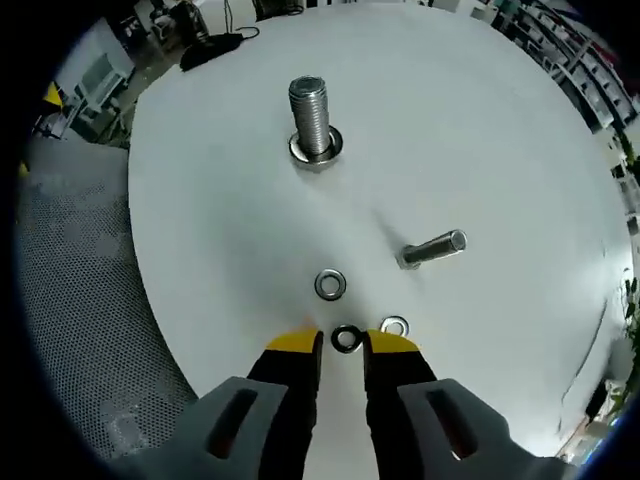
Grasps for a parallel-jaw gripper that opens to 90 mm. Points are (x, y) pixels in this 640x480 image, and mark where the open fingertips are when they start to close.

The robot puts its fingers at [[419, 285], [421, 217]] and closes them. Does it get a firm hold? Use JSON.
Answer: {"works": true}

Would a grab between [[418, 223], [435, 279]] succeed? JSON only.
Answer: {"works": true}

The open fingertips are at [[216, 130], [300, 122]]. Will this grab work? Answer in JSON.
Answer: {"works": false, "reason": "finger_hits_object"}

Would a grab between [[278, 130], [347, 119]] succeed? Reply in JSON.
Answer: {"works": true}

